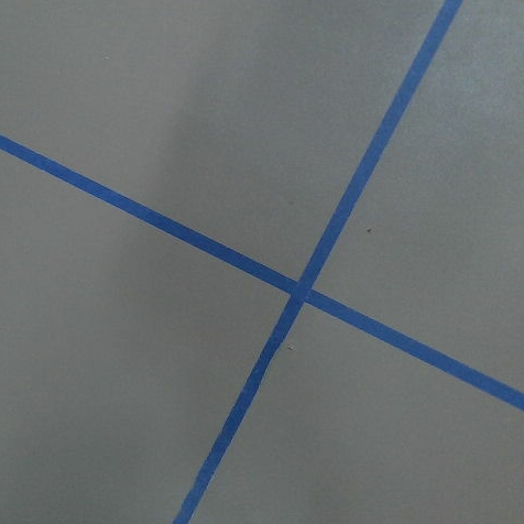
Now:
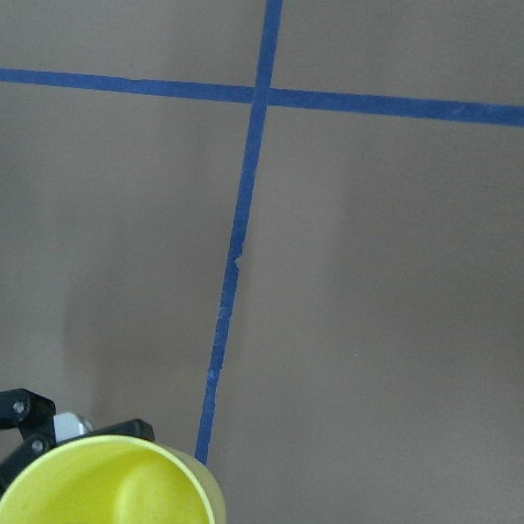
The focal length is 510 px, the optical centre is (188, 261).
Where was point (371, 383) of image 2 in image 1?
out of view
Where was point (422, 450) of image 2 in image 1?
out of view
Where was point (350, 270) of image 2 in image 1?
out of view
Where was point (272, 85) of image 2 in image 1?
out of view
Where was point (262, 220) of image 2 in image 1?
out of view
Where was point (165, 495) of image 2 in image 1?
out of view
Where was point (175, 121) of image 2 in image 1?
out of view
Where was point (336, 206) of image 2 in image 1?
out of view
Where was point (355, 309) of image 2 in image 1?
out of view
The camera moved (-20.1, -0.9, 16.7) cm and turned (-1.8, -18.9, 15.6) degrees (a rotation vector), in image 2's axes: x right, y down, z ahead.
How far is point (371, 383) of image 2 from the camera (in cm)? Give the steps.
Match in image 1: out of view, so can't triangulate
Depth by eye ~ 30.1 cm
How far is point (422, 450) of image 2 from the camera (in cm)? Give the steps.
Match in image 1: out of view, so can't triangulate
Depth by eye ~ 29.2 cm
